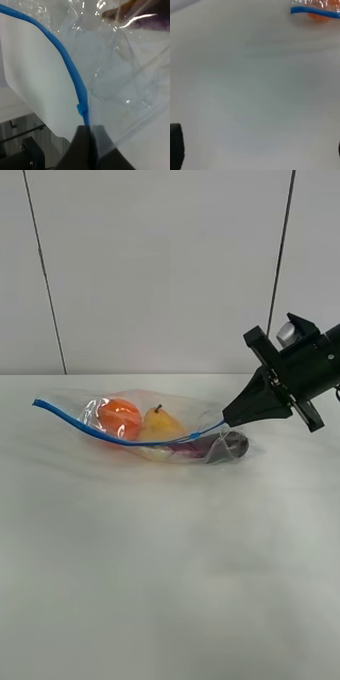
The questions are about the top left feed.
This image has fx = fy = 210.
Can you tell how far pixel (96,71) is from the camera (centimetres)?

32.9 centimetres

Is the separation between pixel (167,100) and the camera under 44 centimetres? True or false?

true

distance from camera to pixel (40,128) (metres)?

1.510 metres

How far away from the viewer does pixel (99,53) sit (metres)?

0.318 metres

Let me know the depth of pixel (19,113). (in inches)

57.1 inches

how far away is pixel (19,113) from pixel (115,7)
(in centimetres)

130.5 centimetres

